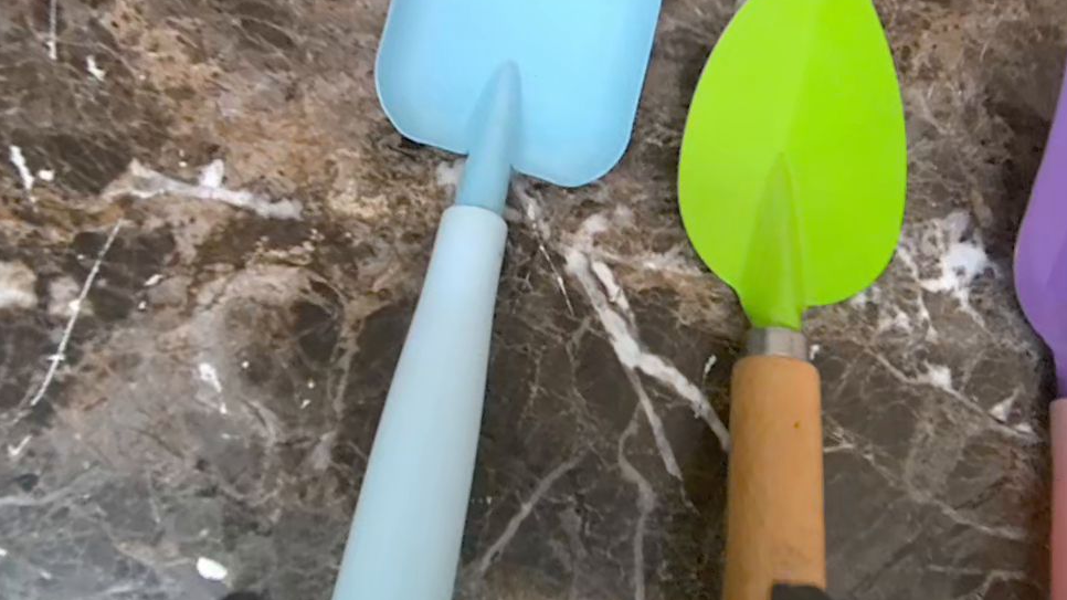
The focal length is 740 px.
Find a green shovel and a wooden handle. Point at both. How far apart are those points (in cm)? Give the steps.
Green shovel: pixel (794, 149), depth ≈ 22.2 cm
Wooden handle: pixel (772, 500), depth ≈ 17.7 cm
Gap in the image plane ≈ 8.4 cm
Depth gap = 22.2 − 17.7 = 4.5 cm
Straight-line distance = √(gap in the image plane² + depth gap²) = √(8.4² + 4.5²) = 9.5 cm
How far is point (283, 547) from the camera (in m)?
0.176
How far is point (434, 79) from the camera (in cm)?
19.7
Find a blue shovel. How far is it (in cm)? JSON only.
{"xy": [521, 21], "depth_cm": 20.3}
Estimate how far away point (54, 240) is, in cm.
17.8
